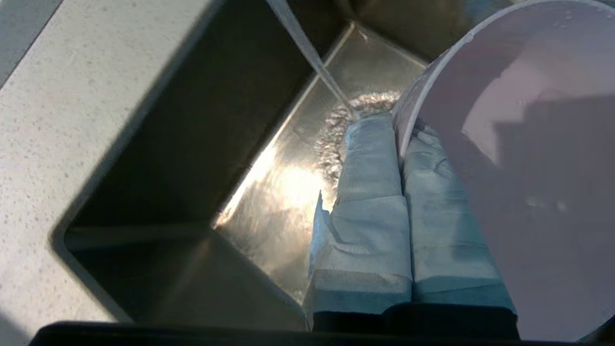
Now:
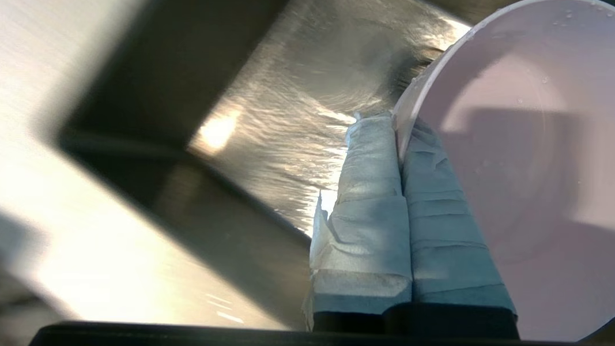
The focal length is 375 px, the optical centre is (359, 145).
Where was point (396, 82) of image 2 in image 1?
hidden
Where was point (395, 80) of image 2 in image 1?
hidden
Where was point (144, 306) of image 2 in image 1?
out of view
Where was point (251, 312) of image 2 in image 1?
out of view
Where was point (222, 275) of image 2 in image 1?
out of view
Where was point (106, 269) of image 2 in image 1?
out of view
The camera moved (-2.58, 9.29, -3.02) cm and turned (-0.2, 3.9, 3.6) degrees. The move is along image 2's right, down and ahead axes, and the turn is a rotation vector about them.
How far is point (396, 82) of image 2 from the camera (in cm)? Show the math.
Match in image 1: hidden, so can't triangulate
Estimated depth ≈ 53.5 cm
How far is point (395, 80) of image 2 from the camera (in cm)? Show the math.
Match in image 1: hidden, so can't triangulate
Estimated depth ≈ 53.5 cm
